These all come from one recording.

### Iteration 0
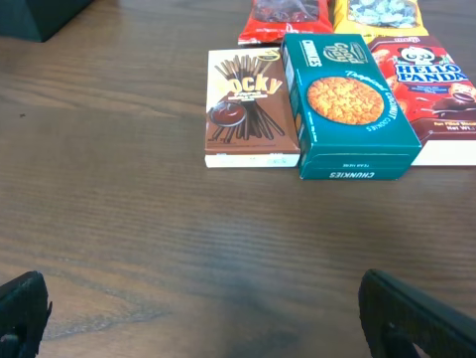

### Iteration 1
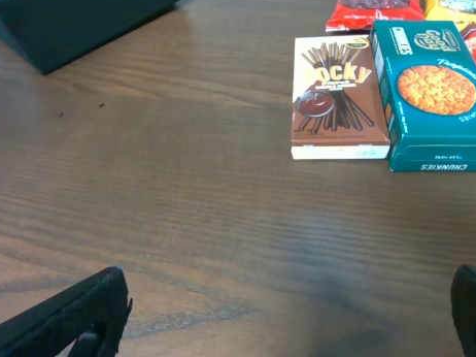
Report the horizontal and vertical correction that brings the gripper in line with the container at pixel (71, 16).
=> 22.2 centimetres left, 7.4 centimetres up.
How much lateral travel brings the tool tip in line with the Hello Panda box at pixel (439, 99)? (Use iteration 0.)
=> 19.4 centimetres right.
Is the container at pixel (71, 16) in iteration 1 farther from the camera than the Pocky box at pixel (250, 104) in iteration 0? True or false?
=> True.
